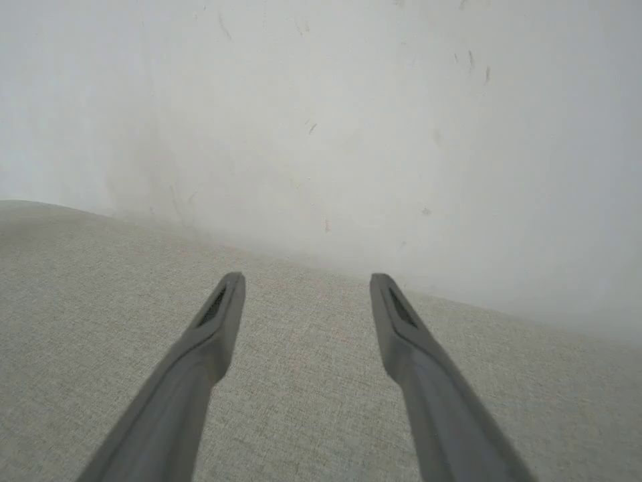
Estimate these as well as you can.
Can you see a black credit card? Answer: No.
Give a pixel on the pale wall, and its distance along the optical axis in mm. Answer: (x=351, y=121), 387 millimeters
